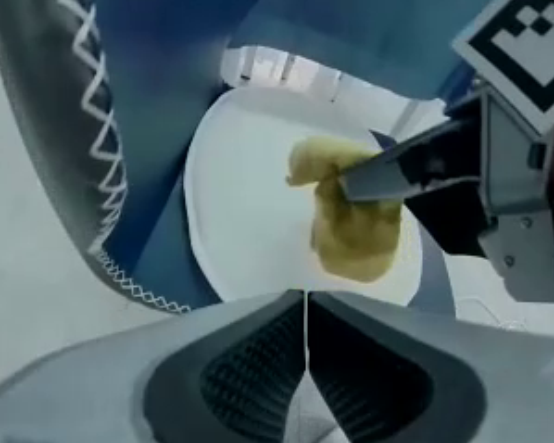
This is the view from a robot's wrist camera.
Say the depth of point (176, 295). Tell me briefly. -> Around 0.255 meters.
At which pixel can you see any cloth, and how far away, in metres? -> (351, 215), 0.206 meters
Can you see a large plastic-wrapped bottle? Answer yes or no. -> No
